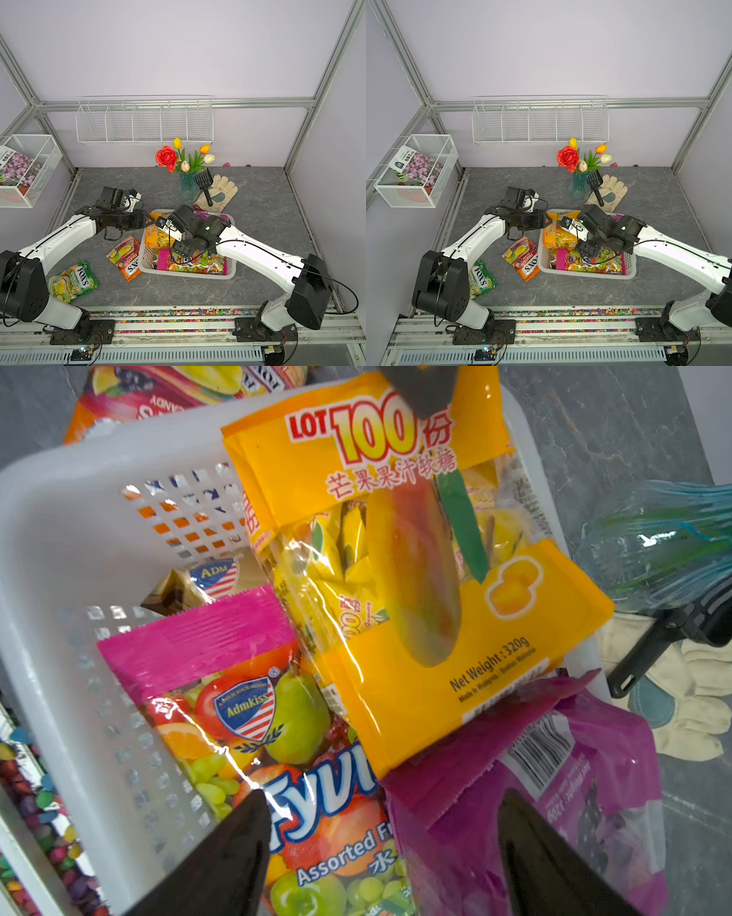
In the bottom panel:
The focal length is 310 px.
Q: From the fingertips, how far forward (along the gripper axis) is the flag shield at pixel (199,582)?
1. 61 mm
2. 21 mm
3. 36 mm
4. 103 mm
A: 4. 103 mm
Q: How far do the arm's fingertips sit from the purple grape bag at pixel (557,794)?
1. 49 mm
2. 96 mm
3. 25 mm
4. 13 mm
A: 2. 96 mm
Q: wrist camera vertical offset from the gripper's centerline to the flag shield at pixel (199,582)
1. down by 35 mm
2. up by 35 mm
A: 2. up by 35 mm
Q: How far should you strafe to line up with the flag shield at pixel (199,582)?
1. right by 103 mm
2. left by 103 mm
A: 2. left by 103 mm
